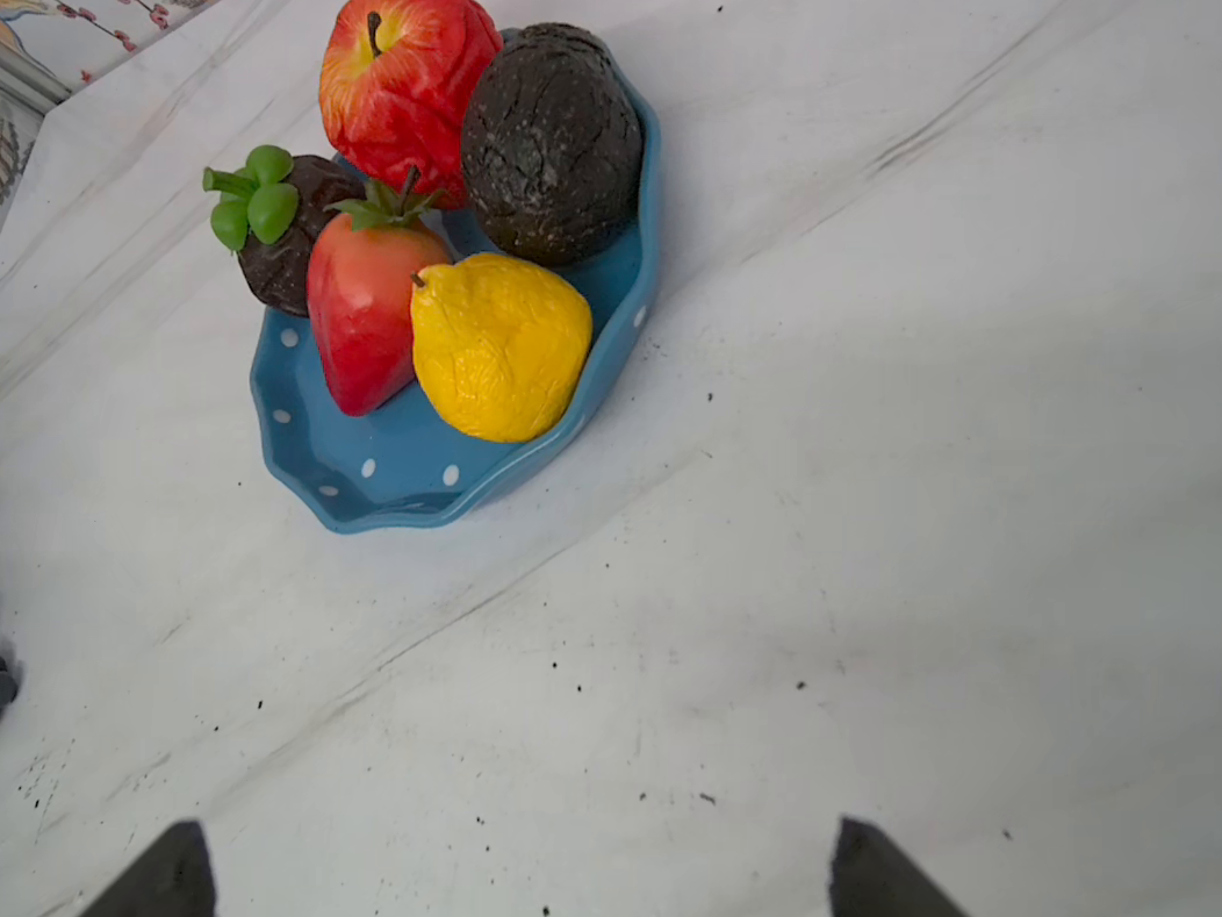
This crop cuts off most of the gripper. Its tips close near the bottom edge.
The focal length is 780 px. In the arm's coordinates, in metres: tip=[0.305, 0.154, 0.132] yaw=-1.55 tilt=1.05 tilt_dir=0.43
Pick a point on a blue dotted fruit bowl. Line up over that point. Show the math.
Blue dotted fruit bowl: pixel (386, 470)
Going straight down, the gripper lands at: (812, 871)
Offset right in the picture ≈ -0.138 m
Offset up in the picture ≈ 0.125 m
Picture right, in the arm's axes = (cos(yaw), sin(yaw)) = (cos(-1.55), sin(-1.55)) = (0.021, -1.000)
Picture up, in the arm's axes = (-sin(yaw), cos(yaw)) = (1.000, 0.021)
Move = offset right × picture right + offset up × picture up = -0.138 × (0.021, -1.000) + 0.125 × (1.000, 0.021) = (0.122, 0.141) m
New position = tip + move = (0.305, 0.154) + (0.122, 0.141) = (0.427, 0.295) m
Length of the move = √(0.122² + 0.141²) = 0.186 m
Already lined up (within 0.02 m)? 0.186 ≥ 0.02, so no
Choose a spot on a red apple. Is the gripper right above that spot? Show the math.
Red apple: pixel (409, 57)
Going straight down, the gripper lands at: (812, 871)
Offset right in the picture ≈ -0.077 m
Offset up in the picture ≈ 0.227 m
Picture right, in the arm's axes = (cos(yaw), sin(yaw)) = (cos(-1.55), sin(-1.55)) = (0.021, -1.000)
Picture up, in the arm's axes = (-sin(yaw), cos(yaw)) = (1.000, 0.021)
Move = offset right × picture right + offset up × picture up = -0.077 × (0.021, -1.000) + 0.227 × (1.000, 0.021) = (0.225, 0.082) m
New position = tip + move = (0.305, 0.154) + (0.225, 0.082) = (0.530, 0.236) m
Length of the move = √(0.225² + 0.082²) = 0.239 m
Lined up (within 0.02 m)? 0.239 ≥ 0.02, so no
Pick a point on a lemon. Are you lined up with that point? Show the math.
Lemon: pixel (502, 319)
Going straight down, the gripper lands at: (812, 871)
Offset right in the picture ≈ -0.054 m
Offset up in the picture ≈ 0.134 m
Picture right, in the arm's axes = (cos(yaw), sin(yaw)) = (cos(-1.55), sin(-1.55)) = (0.021, -1.000)
Picture up, in the arm's axes = (-sin(yaw), cos(yaw)) = (1.000, 0.021)
Move = offset right × picture right + offset up × picture up = -0.054 × (0.021, -1.000) + 0.134 × (1.000, 0.021) = (0.133, 0.057) m
New position = tip + move = (0.305, 0.154) + (0.133, 0.057) = (0.438, 0.211) m
Length of the move = √(0.133² + 0.057²) = 0.145 m
Lined up (within 0.02 m)? 0.145 ≥ 0.02, so no
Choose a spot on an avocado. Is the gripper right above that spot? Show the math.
Avocado: pixel (548, 135)
Going straight down, the gripper lands at: (812, 871)
Offset right in the picture ≈ -0.029 m
Offset up in the picture ≈ 0.177 m
Picture right, in the arm's axes = (cos(yaw), sin(yaw)) = (cos(-1.55), sin(-1.55)) = (0.021, -1.000)
Picture up, in the arm's axes = (-sin(yaw), cos(yaw)) = (1.000, 0.021)
Move = offset right × picture right + offset up × picture up = -0.029 × (0.021, -1.000) + 0.177 × (1.000, 0.021) = (0.176, 0.033) m
New position = tip + move = (0.305, 0.154) + (0.176, 0.033) = (0.481, 0.187) m
Length of the move = √(0.176² + 0.033²) = 0.179 m
Lined up (within 0.02 m)? 0.179 ≥ 0.02, so no
